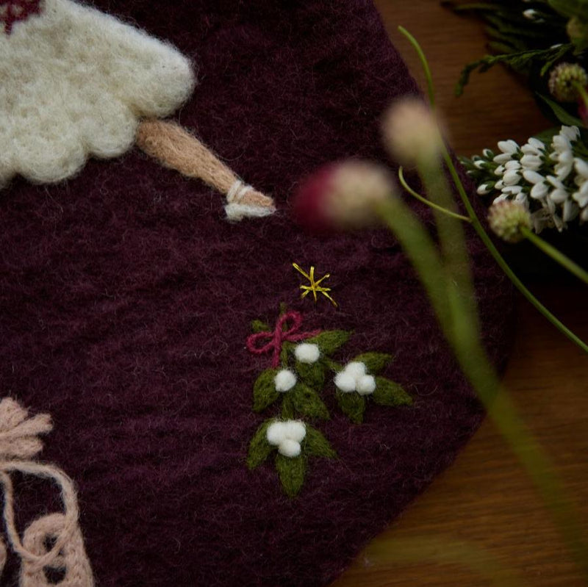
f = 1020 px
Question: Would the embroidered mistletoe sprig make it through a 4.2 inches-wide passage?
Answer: Yes

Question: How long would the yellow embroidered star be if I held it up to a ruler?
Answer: 0.9 inches

